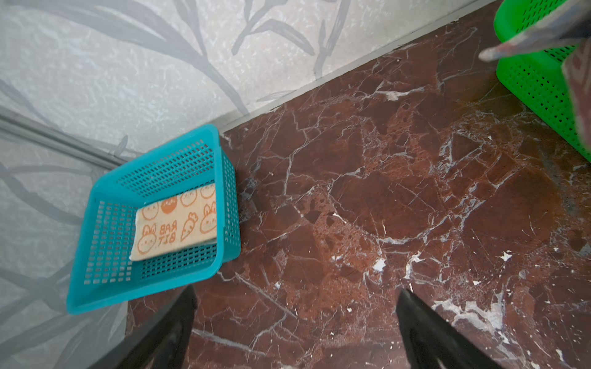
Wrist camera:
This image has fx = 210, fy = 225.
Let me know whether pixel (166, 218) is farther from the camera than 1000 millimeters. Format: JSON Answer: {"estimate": false}
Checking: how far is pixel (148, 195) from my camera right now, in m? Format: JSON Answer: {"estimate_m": 0.529}
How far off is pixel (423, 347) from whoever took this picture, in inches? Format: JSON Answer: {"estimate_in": 3.0}
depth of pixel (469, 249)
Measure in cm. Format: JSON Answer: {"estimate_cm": 28.9}
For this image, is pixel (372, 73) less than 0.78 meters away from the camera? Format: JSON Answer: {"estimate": true}
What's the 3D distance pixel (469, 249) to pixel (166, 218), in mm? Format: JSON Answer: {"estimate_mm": 575}
